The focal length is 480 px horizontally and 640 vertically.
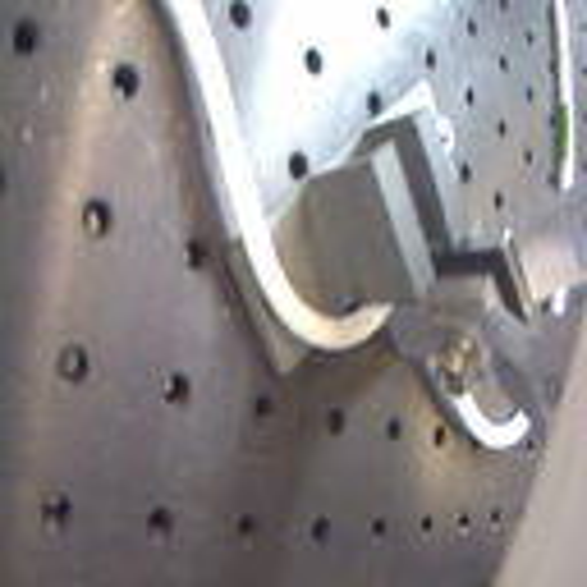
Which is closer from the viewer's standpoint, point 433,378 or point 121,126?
point 121,126

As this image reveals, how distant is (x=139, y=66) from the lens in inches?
4.01

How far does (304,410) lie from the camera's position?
0.427 ft

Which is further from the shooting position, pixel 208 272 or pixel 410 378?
pixel 410 378

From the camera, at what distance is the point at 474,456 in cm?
17.9

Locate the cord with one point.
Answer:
(254,217)

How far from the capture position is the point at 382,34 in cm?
14.7

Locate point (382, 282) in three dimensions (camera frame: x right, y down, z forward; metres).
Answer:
(0.021, -0.003, 0.120)

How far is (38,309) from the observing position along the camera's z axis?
3.55 inches

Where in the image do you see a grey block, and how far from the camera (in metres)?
(369, 217), 0.113 metres

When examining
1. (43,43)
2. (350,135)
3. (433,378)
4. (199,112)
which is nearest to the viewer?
(43,43)

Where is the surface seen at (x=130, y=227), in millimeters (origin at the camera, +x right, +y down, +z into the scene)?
(-37, -12, 102)

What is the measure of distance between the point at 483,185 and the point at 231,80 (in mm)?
112

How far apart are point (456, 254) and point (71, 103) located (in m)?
0.096

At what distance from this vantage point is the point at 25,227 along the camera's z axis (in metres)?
0.088

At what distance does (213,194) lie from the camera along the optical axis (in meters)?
0.114

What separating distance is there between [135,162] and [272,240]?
0.037 m

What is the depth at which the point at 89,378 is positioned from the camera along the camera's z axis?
9.7 cm
